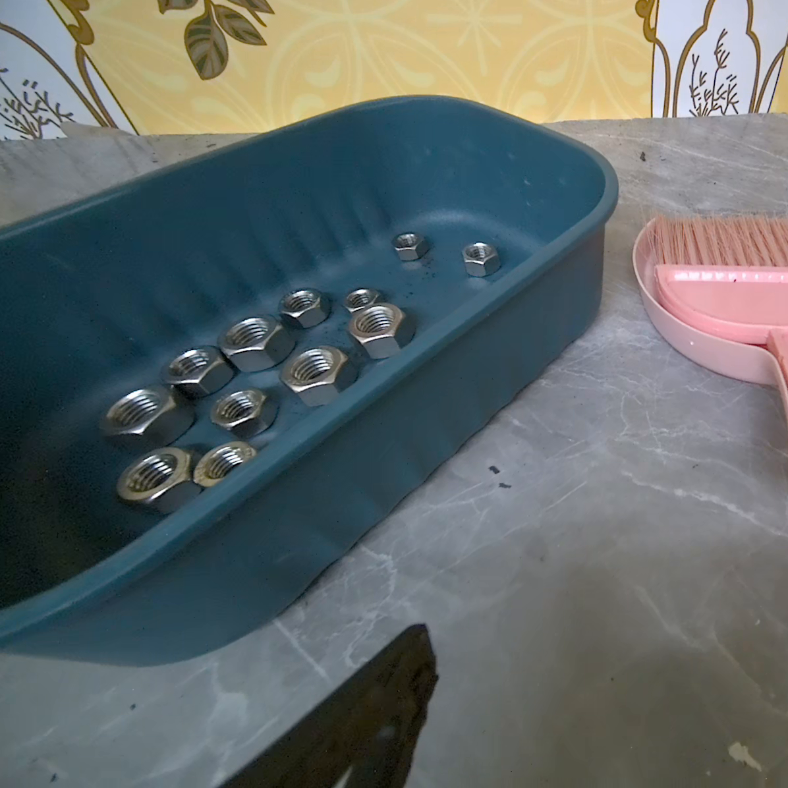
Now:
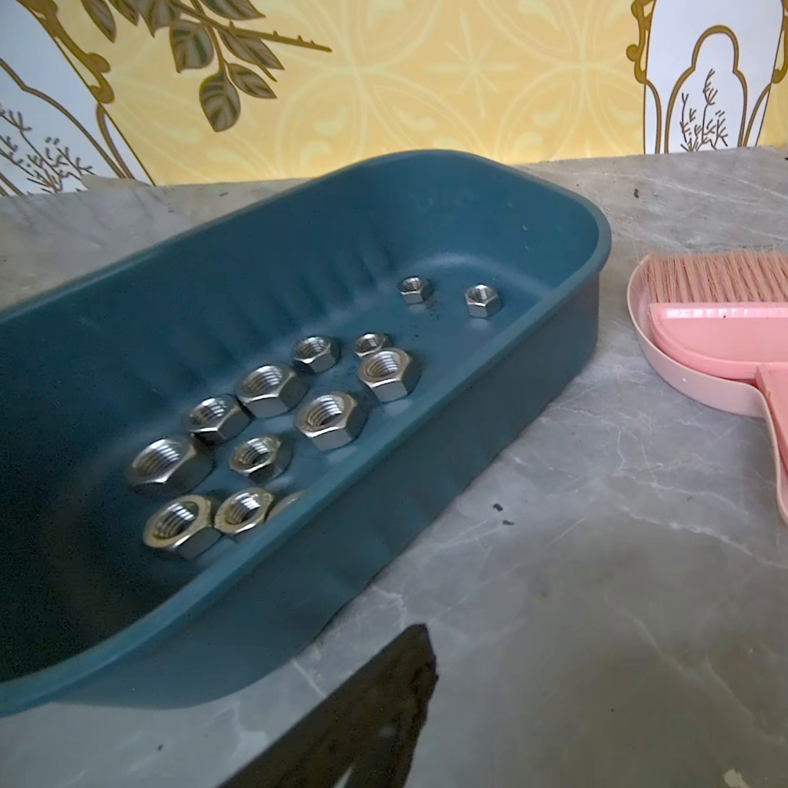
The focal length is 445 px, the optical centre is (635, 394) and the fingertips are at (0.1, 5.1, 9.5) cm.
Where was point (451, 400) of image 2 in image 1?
[443, 349]
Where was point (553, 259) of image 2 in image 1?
[556, 214]
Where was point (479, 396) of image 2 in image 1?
[476, 347]
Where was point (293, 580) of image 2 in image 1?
[272, 535]
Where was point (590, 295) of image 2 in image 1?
[594, 252]
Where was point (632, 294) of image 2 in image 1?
[638, 256]
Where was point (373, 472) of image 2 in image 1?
[357, 421]
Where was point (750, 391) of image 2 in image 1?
[761, 354]
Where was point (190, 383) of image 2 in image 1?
[171, 334]
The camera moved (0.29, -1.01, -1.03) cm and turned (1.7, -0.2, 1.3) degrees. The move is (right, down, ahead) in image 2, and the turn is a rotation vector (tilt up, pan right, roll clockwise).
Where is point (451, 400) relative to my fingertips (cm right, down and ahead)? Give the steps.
In image 1: (443, 349)
Lens distortion: small, but non-square pixels can throw off triangulation
Depth ≈ 15.6 cm
Right of the camera = (x - centre x) · depth / focal length = (451 - 635) · 15.6 / 445 = -6.5 cm
Down from the camera = (y - centre y) · depth / focal length = (400 - 394) · 15.6 / 445 = 0.2 cm
Offset = (right, down, depth) - fingertips = (-6.5, 0.2, 15.6) - (0.1, 5.1, 9.5) = (-6.6, -4.9, 6.1) cm
Would the fingertips close on that exact spot? no
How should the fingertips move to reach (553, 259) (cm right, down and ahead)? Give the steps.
In image 1: (556, 214)
Lens distortion: small, but non-square pixels can throw off triangulation
Depth ≈ 26.4 cm
Right of the camera ≈ -4.8 cm
Down from the camera ≈ -7.5 cm
Offset = (right, down, depth) - fingertips = (-4.8, -7.5, 26.4) - (0.1, 5.1, 9.5) = (-4.9, -12.6, 16.9) cm
Would the fingertips close on that exact spot? no
